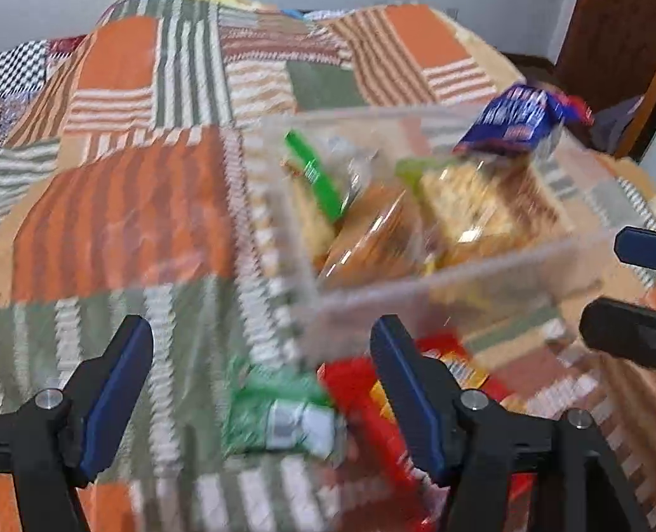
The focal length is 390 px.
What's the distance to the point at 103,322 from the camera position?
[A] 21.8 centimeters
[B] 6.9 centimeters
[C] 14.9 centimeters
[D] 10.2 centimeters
[A]
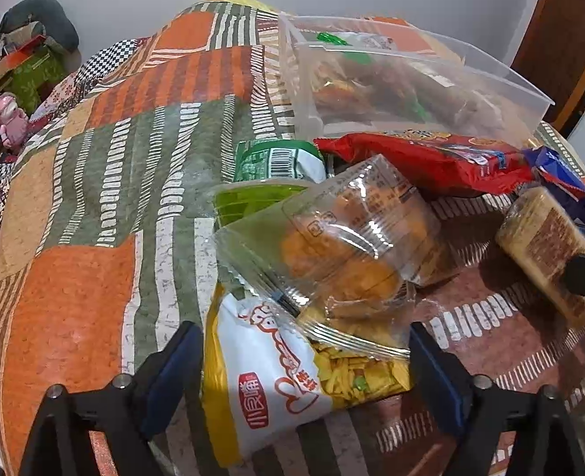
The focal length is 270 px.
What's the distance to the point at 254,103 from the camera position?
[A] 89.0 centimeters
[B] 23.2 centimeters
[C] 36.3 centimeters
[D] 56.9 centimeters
[B]
